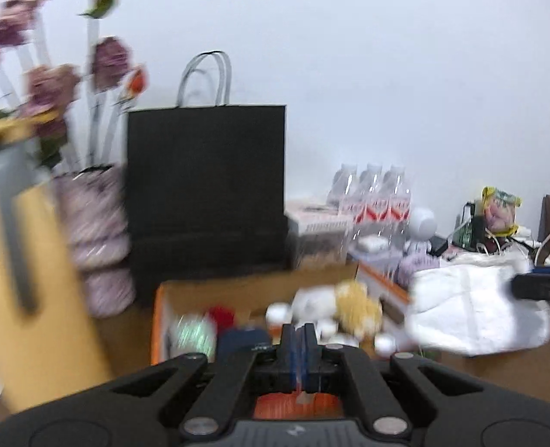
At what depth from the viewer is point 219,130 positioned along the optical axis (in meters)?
0.46

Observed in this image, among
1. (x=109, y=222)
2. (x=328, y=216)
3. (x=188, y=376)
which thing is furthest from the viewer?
(x=328, y=216)

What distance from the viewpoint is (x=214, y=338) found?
1.249 feet

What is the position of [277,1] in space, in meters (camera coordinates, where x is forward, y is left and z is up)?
(0.514, 0.003, 0.430)

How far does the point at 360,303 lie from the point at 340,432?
1.290ft

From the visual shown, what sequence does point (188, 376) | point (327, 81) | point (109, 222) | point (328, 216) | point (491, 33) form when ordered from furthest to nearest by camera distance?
point (491, 33) → point (327, 81) → point (328, 216) → point (109, 222) → point (188, 376)

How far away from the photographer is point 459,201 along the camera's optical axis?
761 millimetres

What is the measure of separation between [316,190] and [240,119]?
245 mm

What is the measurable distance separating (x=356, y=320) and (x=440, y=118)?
555mm

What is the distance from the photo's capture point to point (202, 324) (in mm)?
379

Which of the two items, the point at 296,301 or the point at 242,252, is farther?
the point at 242,252

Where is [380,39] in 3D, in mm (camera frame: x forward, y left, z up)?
(586, -216, 404)

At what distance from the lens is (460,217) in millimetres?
776

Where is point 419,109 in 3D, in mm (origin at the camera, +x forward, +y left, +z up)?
(657, -326, 270)

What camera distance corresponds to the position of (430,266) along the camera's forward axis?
571 millimetres

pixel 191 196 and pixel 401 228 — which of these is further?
pixel 401 228

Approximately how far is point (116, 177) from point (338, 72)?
0.45 meters

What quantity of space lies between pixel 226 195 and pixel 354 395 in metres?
0.44

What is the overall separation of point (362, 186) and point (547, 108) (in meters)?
0.86

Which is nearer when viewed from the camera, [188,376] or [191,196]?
[188,376]

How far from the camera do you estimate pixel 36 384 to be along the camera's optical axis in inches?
8.04

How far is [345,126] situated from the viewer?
2.045 feet

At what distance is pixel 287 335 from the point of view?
0.12 metres
